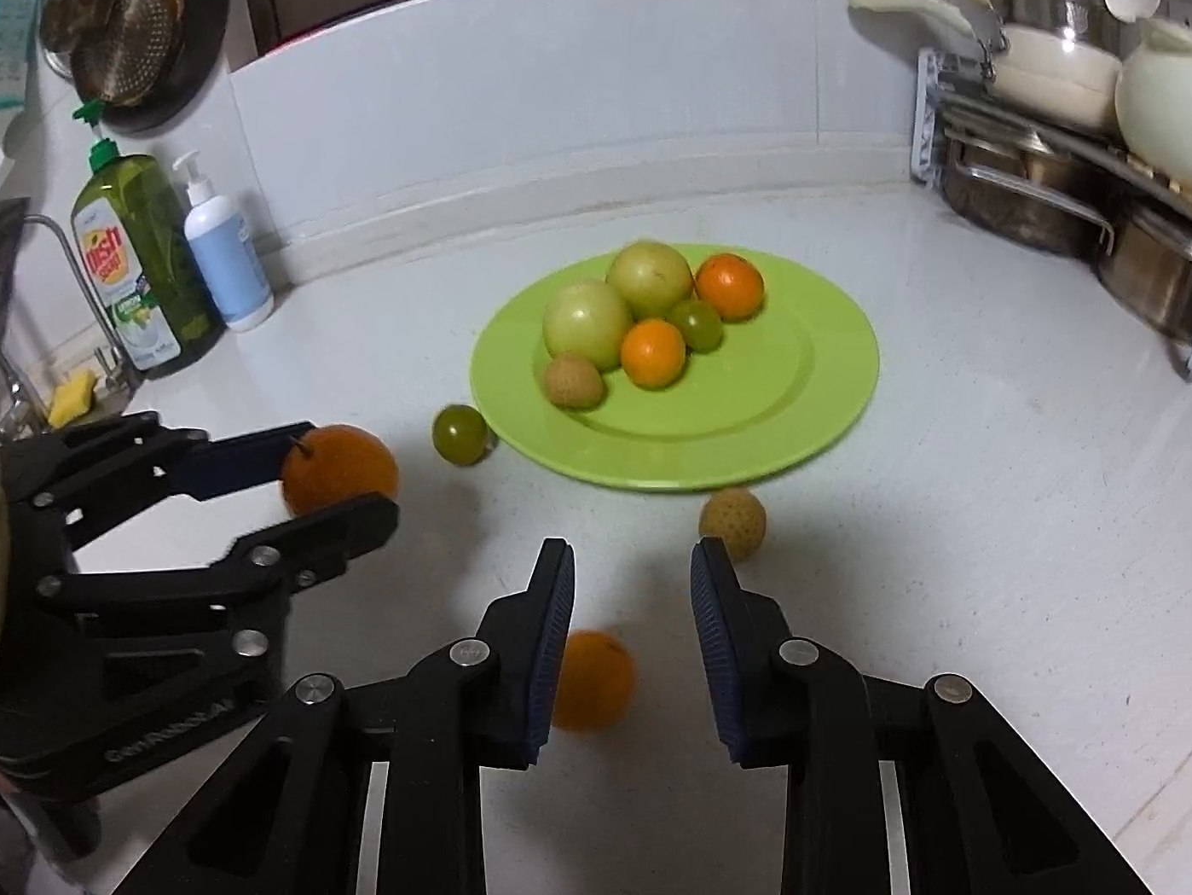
In pixel coordinates with the origin at the top-left and y increasing downward, which has the smaller y value: the smaller orange at x=731, y=284 or the green tomato at x=460, y=434?
the smaller orange
Would moving the gripper rightward in the image take it from the smaller orange at x=731, y=284 toward the green tomato at x=460, y=434?
no
If this photo were mirrored by mistake, on which side of the green tomato at x=460, y=434 would the smaller orange at x=731, y=284 appear, right or left?
left
